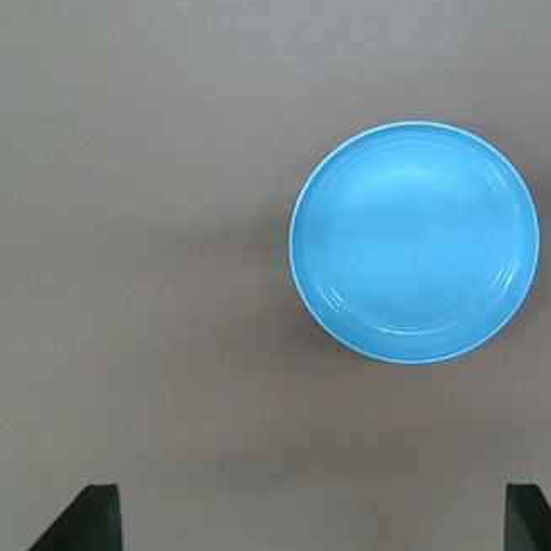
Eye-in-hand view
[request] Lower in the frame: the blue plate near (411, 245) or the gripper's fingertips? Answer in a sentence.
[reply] In the frame, the gripper's fingertips appear lower than the blue plate near (411, 245).
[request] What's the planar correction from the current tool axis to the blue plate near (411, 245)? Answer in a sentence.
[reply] The in-plane displacement from the gripper axis to the blue plate near (411, 245) amounts to 5.6 cm right and 3.5 cm up.
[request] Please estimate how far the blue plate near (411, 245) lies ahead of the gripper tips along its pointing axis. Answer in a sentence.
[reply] Along the gripper's pointing direction, the blue plate near (411, 245) lies ahead of the fingertips by 37.6 cm.
